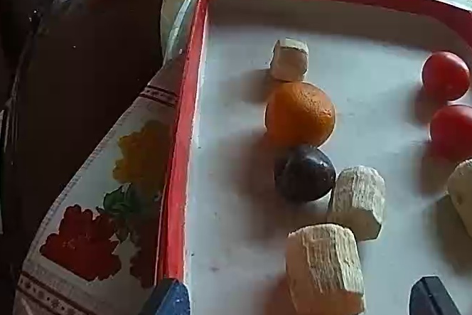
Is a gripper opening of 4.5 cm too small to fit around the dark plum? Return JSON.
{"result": false}
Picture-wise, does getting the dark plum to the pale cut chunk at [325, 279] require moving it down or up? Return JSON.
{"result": "down"}
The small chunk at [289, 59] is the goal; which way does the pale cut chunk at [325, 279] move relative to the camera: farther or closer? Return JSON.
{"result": "farther"}
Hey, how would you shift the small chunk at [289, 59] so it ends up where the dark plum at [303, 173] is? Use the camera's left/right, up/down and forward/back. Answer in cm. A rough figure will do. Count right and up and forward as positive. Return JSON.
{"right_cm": 1, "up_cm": -6, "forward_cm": -5}
